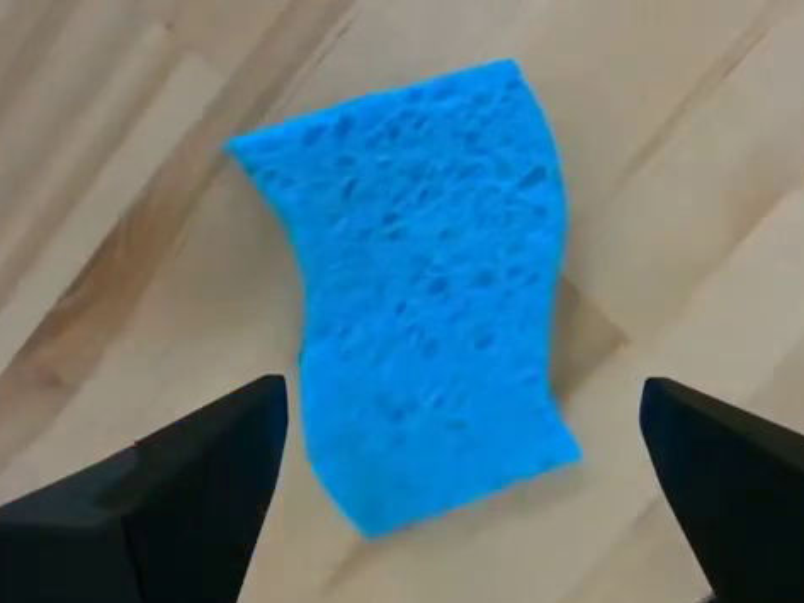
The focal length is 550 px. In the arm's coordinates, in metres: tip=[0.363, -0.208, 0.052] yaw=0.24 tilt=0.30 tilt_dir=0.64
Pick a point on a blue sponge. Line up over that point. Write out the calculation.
Blue sponge: pixel (429, 279)
Going straight down, the gripper lands at: (433, 361)
Gap right in the picture ≈ -0.001 m
Gap up in the picture ≈ 0.020 m
Picture right, in the arm's axes = (cos(yaw), sin(yaw)) = (cos(0.24), sin(0.24)) = (0.971, 0.238)
Picture up, in the arm's axes = (-sin(yaw), cos(yaw)) = (-0.238, 0.971)
Move = gap right · picture right + gap up · picture up = -0.001 · (0.971, 0.238) + 0.020 · (-0.238, 0.971) = (-0.006, 0.019) m
Target = tip + move = (0.363, -0.208) + (-0.006, 0.019) = (0.357, -0.189) m
Length of the move = √((-0.006)² + 0.019²) = 0.01992 m
Lined up before moving (within 0.02 m)? 0.01992 < 0.02, so yes
